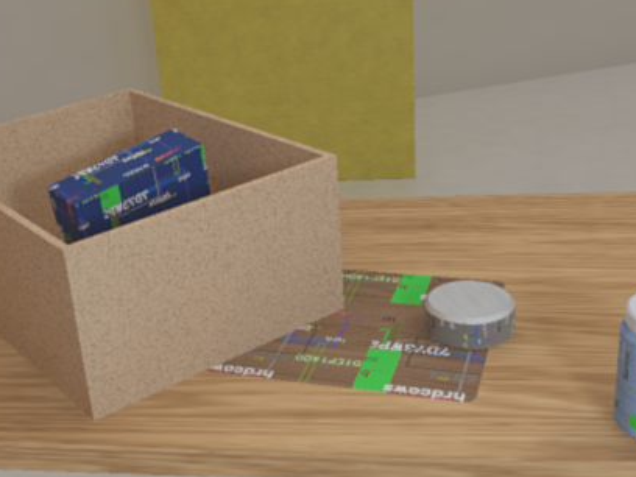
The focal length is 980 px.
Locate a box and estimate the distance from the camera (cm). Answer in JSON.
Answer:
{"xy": [130, 186], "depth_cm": 100.2}

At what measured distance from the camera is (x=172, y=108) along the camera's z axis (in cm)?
117.6

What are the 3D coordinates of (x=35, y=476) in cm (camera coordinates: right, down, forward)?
(-59.1, 49.9, 200.4)

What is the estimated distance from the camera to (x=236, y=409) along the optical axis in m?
0.881

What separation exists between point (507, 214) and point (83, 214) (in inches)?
21.19

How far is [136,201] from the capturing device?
1016mm

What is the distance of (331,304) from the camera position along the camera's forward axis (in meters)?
1.029

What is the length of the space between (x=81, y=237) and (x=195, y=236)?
0.162 metres

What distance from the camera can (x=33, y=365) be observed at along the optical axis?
0.962m

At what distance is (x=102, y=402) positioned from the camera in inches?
34.33

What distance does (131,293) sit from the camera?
33.83 inches

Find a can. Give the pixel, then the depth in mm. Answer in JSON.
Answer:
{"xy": [469, 315], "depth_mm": 945}

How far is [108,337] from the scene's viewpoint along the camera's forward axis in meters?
0.856

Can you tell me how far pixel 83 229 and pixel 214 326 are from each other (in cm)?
17.4

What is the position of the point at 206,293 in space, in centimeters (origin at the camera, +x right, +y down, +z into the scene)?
(-10.4, 5.2, 91.5)
